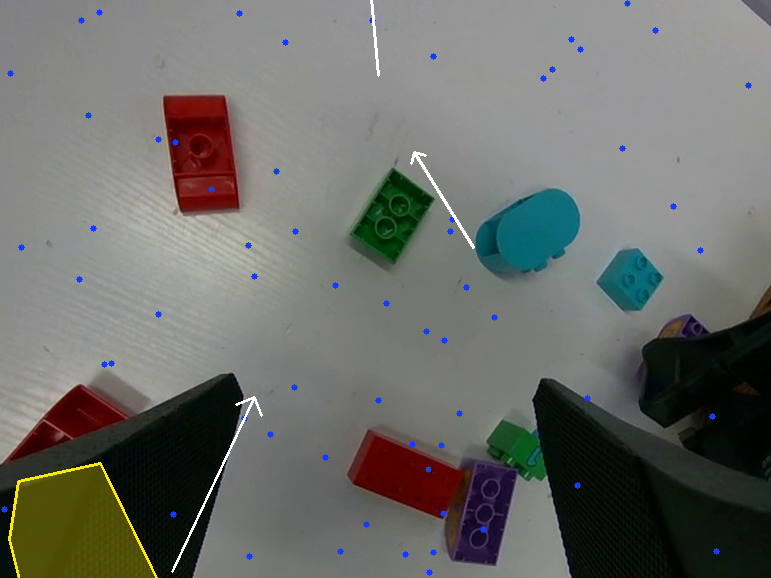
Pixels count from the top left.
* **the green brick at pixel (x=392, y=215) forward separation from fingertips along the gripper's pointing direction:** 162 mm
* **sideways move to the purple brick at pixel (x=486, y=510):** right by 57 mm
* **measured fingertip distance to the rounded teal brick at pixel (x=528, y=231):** 201 mm
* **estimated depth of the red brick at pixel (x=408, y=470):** 313 mm
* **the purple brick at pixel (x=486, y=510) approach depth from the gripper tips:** 38 mm
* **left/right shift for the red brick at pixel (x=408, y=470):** right by 7 mm
